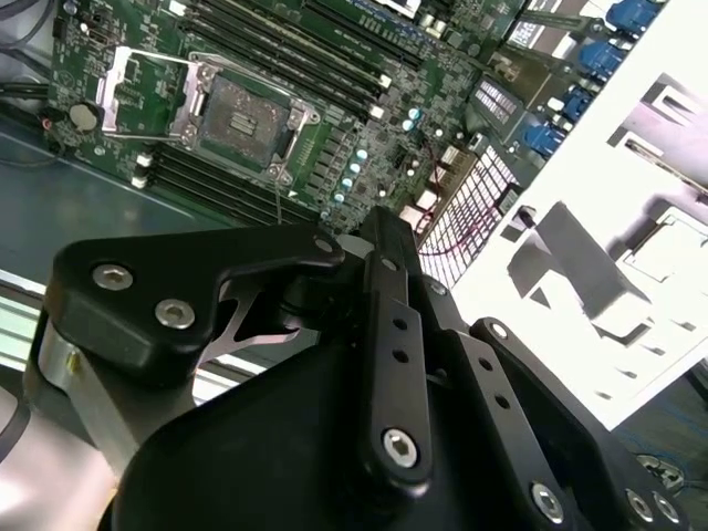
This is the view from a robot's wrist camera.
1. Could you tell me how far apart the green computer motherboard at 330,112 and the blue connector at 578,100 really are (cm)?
17.9
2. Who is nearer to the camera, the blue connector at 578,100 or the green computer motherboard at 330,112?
blue connector
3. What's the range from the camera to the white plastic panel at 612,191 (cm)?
36.9
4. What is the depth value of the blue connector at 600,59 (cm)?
19.4
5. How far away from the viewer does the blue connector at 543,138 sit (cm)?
21.4
